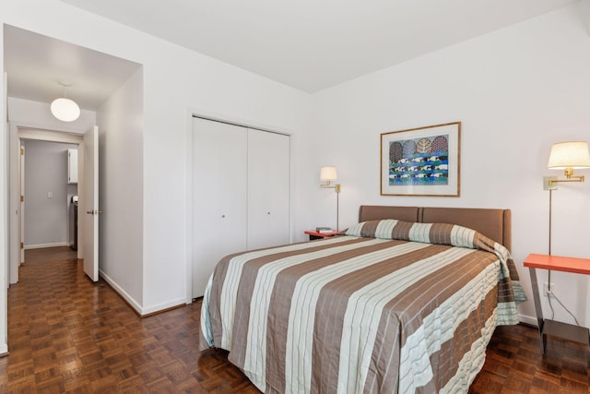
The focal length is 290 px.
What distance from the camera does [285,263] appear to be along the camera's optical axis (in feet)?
6.06

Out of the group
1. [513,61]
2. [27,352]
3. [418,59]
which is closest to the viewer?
[27,352]

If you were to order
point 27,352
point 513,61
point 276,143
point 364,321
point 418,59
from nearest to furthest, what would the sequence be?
point 364,321 → point 27,352 → point 513,61 → point 418,59 → point 276,143

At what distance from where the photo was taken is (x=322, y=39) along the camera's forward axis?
113 inches

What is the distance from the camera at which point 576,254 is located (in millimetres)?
2346

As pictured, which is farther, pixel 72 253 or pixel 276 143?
pixel 72 253

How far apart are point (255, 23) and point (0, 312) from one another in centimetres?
293

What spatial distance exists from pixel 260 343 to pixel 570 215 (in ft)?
8.54

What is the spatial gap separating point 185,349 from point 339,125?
10.3 ft

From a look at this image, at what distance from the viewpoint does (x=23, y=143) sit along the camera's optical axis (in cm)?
565

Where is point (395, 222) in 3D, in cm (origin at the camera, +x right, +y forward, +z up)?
(102, 301, -26)

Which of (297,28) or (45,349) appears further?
(297,28)

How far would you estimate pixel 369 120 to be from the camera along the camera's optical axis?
12.1 ft

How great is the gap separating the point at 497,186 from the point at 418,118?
1.06m

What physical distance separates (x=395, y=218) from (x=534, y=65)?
1.83m

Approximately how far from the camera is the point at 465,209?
2.87 m

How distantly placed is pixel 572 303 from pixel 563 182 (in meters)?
0.98

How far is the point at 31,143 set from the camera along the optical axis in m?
5.78

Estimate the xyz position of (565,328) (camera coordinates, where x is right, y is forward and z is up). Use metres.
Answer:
(2.00, 2.18, -0.98)

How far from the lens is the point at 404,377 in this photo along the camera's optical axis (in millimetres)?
1144

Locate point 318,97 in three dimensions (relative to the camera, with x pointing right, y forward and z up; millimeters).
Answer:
(345, 4328, 1462)

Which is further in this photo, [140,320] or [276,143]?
[276,143]

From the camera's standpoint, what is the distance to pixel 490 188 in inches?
109
